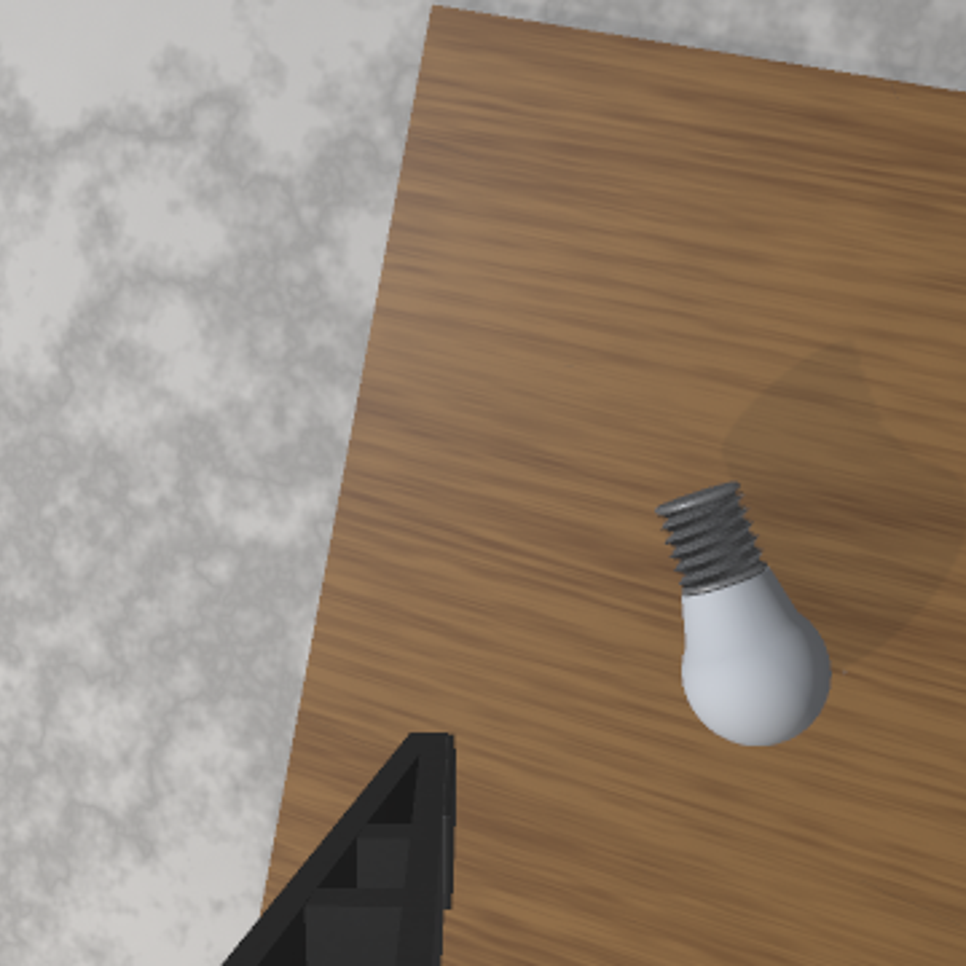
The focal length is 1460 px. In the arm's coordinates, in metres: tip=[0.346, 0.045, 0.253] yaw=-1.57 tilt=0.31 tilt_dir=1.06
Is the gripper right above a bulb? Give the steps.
Bulb: at (741, 626)
Spot straight below the gripper: (853, 494)
Offset right in the picture ≈ -0.027 m
Offset up in the picture ≈ -0.032 m
Picture right, in the arm's axes = (cos(yaw), sin(yaw)) = (cos(-1.57), sin(-1.57)) = (0.001, -1.000)
Picture up, in the arm's axes = (-sin(yaw), cos(yaw)) = (1.000, 0.001)
Move = offset right * picture right + offset up * picture up = -0.027 * (0.001, -1.000) + (-0.032) * (1.000, 0.001) = (-0.032, 0.027) m
Target = tip + move = (0.346, 0.045) + (-0.032, 0.027) = (0.314, 0.072) m
Distance to move = sqrt((-0.032)^2 + 0.027^2) = 0.042 m
Lined up (within 0.02 m)? 0.042 >= 0.02, so no
